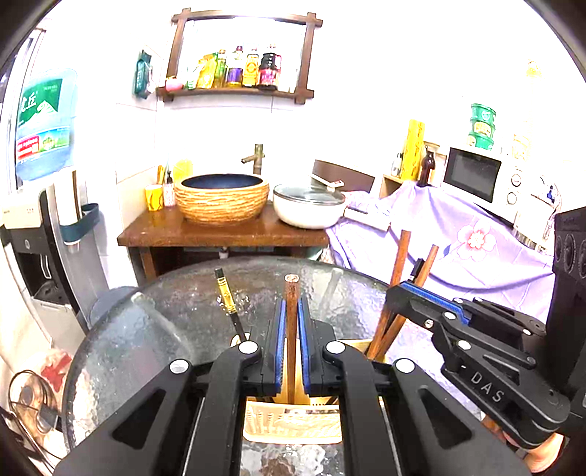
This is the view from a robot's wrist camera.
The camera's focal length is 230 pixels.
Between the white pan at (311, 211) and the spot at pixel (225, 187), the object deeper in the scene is the spot at pixel (225, 187).
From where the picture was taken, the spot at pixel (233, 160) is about 104.6 centimetres away.
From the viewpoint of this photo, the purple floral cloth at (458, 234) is 70.1 centimetres away.
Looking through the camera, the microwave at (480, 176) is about 66.6 centimetres away.
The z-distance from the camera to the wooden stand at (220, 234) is 73.3 centimetres.
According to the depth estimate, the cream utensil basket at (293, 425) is 16.2 centimetres from the camera.
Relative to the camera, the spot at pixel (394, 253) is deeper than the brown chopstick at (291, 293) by 64.6 centimetres.
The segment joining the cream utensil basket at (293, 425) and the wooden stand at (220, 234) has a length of 65.5 centimetres.
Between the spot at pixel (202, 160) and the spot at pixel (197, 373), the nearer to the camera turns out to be the spot at pixel (197, 373).
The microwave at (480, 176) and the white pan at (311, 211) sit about 75.3 centimetres from each other.
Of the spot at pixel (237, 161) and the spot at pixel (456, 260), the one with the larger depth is the spot at pixel (237, 161).
